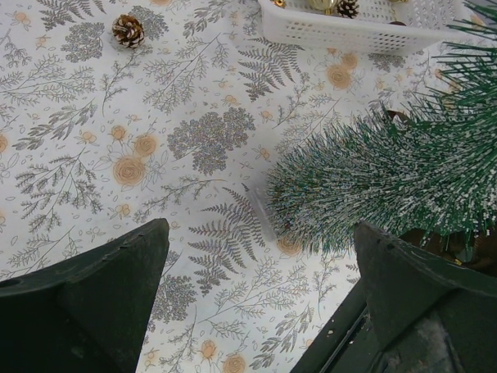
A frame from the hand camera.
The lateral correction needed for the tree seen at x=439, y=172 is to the right.
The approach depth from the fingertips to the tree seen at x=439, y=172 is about 3.7 cm.
